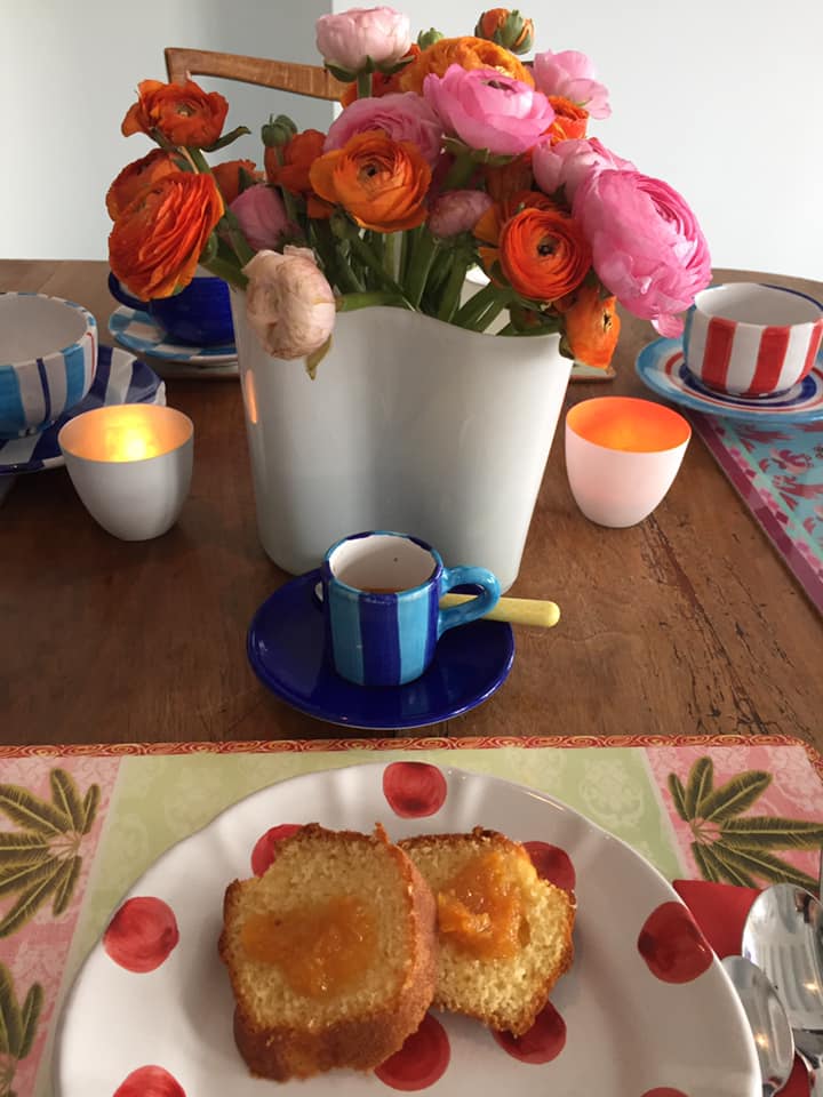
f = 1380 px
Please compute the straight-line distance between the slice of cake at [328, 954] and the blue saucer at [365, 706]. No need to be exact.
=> approximately 152 millimetres
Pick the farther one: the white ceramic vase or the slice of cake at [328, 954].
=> the white ceramic vase
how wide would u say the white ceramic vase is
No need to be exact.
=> approximately 154 millimetres
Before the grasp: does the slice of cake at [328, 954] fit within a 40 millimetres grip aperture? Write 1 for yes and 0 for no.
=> 0
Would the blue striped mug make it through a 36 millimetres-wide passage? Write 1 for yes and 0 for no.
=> 0
